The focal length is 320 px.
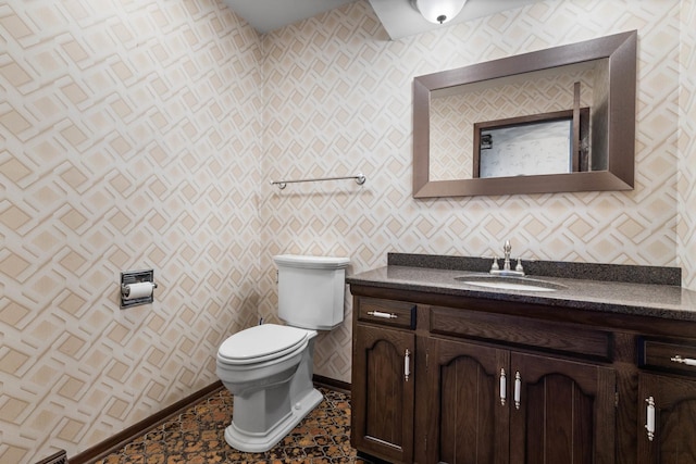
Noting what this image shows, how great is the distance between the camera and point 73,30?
1.41m

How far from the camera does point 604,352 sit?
103cm

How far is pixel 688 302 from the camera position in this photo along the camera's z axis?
102 cm

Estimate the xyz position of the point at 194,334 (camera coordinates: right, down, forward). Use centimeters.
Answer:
(-97, 64, 199)

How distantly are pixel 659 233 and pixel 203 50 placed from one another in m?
2.65

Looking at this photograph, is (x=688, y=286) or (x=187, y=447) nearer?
(x=688, y=286)

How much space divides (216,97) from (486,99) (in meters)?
1.69

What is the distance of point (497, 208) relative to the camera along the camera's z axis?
1.69 metres

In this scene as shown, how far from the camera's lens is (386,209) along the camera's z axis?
6.53 ft

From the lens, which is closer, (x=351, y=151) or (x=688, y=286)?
(x=688, y=286)

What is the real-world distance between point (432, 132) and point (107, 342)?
6.69 ft

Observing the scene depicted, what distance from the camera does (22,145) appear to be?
126 centimetres

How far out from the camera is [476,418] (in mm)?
1218

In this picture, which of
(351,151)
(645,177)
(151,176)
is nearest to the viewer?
(645,177)

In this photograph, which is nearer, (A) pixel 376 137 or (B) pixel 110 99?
(B) pixel 110 99

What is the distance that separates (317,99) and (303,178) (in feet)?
1.85

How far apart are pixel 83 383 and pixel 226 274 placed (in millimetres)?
941

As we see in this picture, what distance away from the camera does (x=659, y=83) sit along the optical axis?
1.39 meters

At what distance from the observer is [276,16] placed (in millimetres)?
2246

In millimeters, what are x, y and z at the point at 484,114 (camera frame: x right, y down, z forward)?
(750, -645, 1732)

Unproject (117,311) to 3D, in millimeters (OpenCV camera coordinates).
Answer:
(-1157, 400, 1587)

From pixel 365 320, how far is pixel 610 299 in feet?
2.98

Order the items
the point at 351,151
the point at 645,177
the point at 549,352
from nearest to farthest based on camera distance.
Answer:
the point at 549,352 → the point at 645,177 → the point at 351,151
